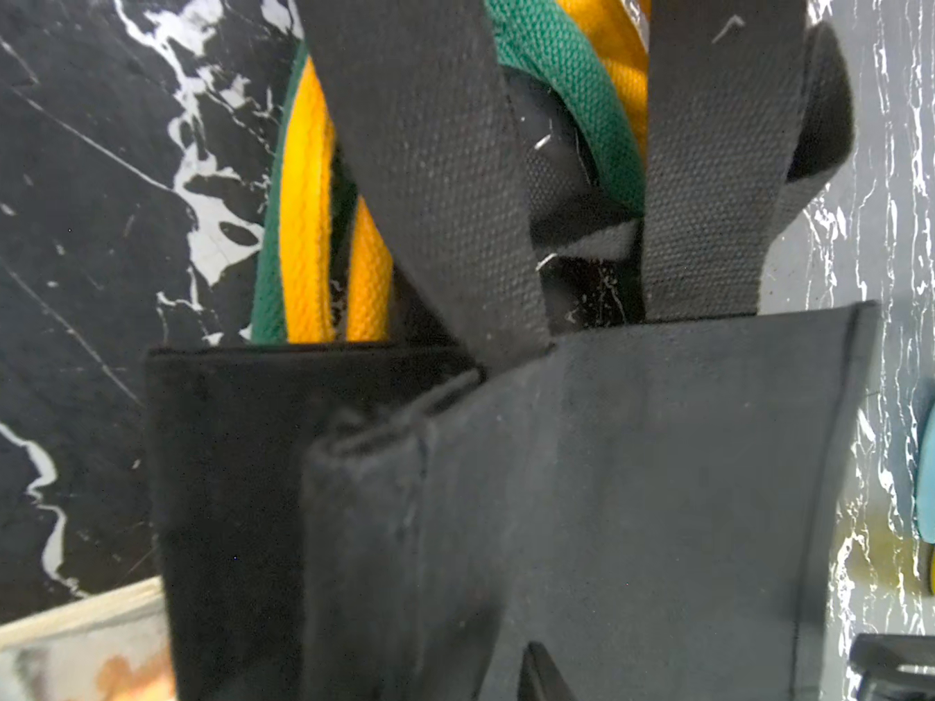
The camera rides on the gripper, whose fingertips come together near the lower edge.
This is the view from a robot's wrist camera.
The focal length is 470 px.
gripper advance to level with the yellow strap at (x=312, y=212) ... 2.1 inches
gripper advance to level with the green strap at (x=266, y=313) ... 2.1 inches
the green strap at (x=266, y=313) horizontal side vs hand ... left
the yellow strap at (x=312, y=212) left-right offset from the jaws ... 1.3 inches left
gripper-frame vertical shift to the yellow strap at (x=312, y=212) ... 3.0 inches up
